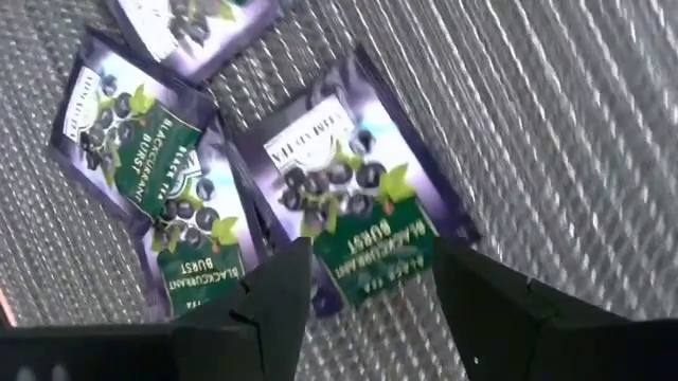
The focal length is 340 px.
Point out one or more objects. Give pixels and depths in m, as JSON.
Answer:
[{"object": "dark tea packet", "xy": [355, 216], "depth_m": 0.129}]

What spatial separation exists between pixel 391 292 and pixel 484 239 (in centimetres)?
3.9

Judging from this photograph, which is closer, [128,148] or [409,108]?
[409,108]

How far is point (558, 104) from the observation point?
0.106 meters

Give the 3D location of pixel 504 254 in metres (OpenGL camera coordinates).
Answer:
(0.054, -0.021, -0.116)

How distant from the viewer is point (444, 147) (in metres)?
0.117

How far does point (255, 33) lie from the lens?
134mm

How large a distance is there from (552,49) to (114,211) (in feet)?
0.635

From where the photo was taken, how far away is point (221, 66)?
14.1 cm

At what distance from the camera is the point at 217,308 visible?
62 mm

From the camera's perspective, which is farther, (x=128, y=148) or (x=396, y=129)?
(x=128, y=148)

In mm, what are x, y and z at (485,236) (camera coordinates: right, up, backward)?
(48, -16, -117)

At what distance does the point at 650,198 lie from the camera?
10.1cm

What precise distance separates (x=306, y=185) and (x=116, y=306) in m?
0.128

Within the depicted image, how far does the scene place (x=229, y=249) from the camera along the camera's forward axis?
0.481 feet

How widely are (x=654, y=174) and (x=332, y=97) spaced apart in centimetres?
10.4

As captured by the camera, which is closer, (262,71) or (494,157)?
(494,157)

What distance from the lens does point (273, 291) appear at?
0.227ft
